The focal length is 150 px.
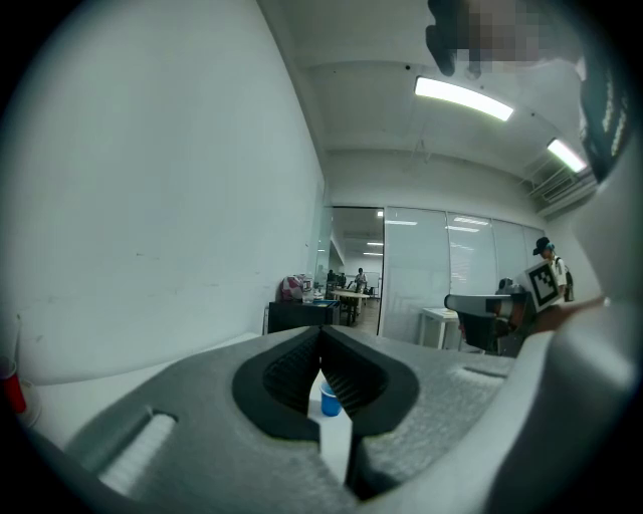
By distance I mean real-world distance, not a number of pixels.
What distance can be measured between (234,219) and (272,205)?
0.33 meters

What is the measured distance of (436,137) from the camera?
1755mm

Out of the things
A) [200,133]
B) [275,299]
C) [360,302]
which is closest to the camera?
[200,133]

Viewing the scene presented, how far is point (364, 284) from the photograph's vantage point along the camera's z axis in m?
3.17

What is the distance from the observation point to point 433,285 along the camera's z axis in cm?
198.6

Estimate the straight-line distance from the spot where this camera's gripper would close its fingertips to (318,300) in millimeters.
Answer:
959

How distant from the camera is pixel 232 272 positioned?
59.8 cm

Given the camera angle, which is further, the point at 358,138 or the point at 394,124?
the point at 358,138

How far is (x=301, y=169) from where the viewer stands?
4.118 ft

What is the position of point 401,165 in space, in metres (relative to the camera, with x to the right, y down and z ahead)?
(1.471, -1.613, 2.326)

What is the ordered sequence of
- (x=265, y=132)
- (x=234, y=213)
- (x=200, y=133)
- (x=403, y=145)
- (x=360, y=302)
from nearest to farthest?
(x=200, y=133) < (x=234, y=213) < (x=265, y=132) < (x=403, y=145) < (x=360, y=302)

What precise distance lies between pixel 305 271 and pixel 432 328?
199.1 centimetres

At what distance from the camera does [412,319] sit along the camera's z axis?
1972 millimetres

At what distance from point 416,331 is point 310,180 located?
2.55m

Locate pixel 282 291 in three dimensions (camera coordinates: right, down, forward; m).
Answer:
(-0.257, 0.261, 1.012)

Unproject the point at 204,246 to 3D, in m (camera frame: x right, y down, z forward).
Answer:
(-0.400, -0.026, 0.452)

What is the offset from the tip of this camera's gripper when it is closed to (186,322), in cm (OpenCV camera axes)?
(-44.4, 17.2, 26.5)

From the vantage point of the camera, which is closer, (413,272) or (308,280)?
(308,280)

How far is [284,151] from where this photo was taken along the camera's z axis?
0.92 meters

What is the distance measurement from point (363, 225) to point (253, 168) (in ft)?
8.71

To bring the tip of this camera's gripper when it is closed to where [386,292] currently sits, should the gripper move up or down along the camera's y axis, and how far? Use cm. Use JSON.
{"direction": "down", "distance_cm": 52.7}

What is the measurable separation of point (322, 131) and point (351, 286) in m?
3.22

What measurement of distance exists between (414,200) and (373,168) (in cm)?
92.2

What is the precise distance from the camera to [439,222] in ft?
6.89

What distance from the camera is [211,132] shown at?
382mm

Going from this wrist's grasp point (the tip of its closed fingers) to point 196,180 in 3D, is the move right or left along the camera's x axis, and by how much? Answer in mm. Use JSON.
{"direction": "left", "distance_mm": 408}
